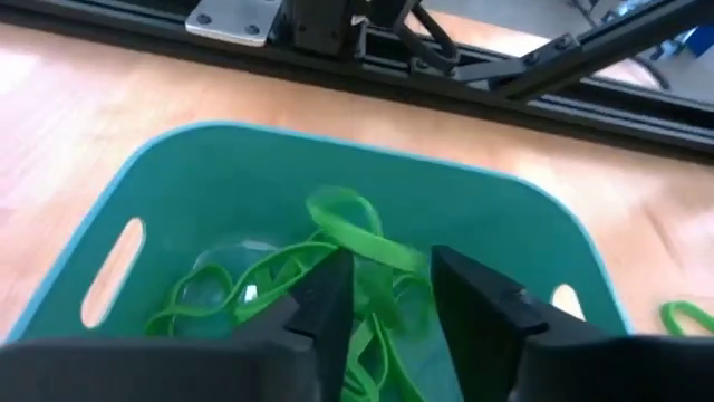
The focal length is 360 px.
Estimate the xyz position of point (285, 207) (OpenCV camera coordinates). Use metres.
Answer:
(-0.031, 0.001, 0.152)

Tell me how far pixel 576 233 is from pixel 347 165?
0.282 ft

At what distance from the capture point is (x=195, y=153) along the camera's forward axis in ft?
0.410

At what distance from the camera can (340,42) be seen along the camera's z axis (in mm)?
235

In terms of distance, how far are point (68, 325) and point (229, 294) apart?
5.8cm

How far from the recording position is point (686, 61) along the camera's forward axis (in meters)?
2.683

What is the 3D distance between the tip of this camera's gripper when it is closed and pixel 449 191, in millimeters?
48

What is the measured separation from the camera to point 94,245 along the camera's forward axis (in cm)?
9.4

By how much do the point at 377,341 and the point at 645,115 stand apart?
30.6 centimetres

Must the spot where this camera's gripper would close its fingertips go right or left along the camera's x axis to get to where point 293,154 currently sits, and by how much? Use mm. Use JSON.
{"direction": "left", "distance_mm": 34}

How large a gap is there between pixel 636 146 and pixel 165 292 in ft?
1.094

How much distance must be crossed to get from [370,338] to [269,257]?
1.89 inches

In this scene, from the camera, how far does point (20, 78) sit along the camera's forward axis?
199mm

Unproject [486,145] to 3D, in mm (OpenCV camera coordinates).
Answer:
(87, -40, 249)

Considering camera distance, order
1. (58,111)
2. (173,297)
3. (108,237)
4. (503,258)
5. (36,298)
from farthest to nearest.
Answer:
(58,111) → (503,258) → (173,297) → (108,237) → (36,298)

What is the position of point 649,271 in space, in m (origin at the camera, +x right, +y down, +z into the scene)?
(0.167, 0.039, 0.206)

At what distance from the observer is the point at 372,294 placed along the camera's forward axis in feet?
0.462

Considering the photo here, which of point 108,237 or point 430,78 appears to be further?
point 430,78

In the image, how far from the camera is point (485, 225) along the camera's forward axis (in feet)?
0.493

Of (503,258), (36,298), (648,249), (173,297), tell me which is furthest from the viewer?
(648,249)

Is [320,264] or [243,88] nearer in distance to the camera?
[320,264]

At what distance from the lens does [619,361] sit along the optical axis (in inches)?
1.55

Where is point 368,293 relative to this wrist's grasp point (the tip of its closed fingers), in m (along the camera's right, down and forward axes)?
(-0.007, 0.015, 0.030)

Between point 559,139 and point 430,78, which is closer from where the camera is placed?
point 430,78

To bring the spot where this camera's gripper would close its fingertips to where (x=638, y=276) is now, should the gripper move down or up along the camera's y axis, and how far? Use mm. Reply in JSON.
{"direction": "down", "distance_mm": 22}

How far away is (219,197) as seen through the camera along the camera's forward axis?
142 mm

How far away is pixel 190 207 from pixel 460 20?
343 mm
